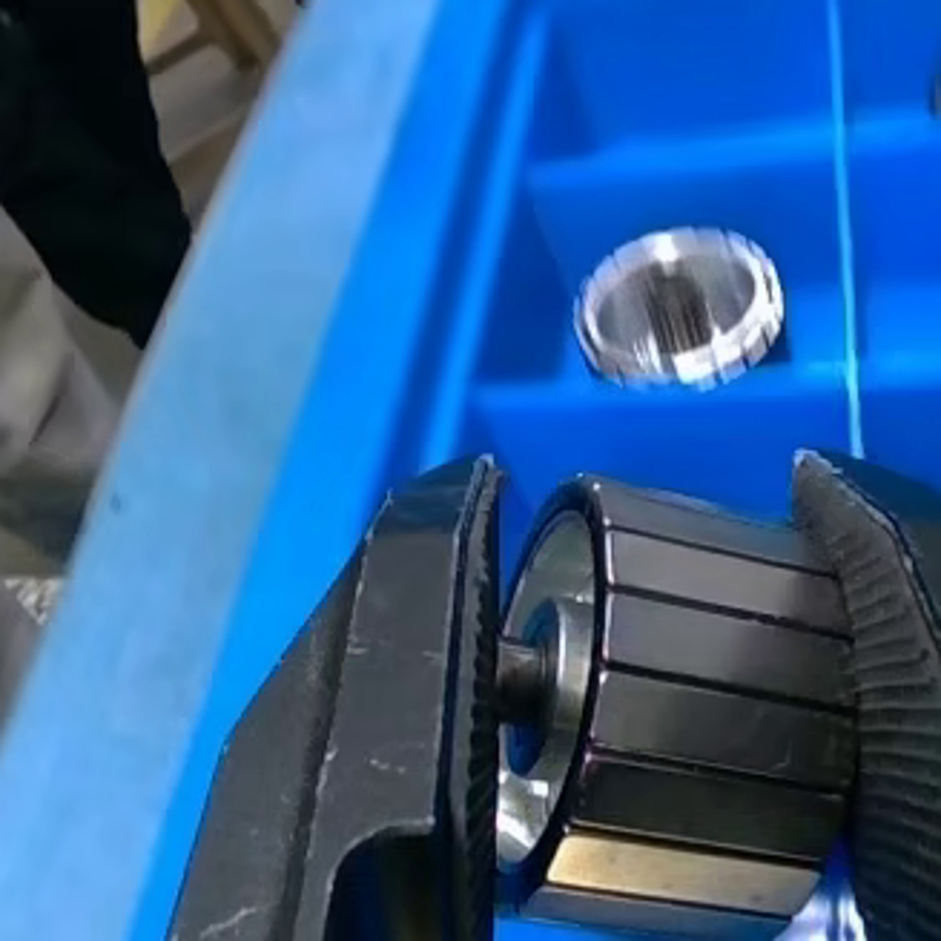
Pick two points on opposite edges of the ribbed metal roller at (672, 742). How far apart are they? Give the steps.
Actual size ≈ 3.2 cm
Endpoints: (646, 931), (705, 507)
Size in the image = √((705 - 646)² + (931 - 507)²) = 428 px
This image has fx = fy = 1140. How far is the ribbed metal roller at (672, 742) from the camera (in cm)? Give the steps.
Distance from the camera = focal length · actual size / size in the image = 1140 · 3.2 / 428 = 8.5 cm
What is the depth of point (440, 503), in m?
0.084
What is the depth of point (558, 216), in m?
0.189
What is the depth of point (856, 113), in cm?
21.4
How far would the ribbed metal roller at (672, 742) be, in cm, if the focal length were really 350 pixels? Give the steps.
Distance from the camera = focal length · actual size / size in the image = 350 · 3.2 / 428 = 2.6 cm
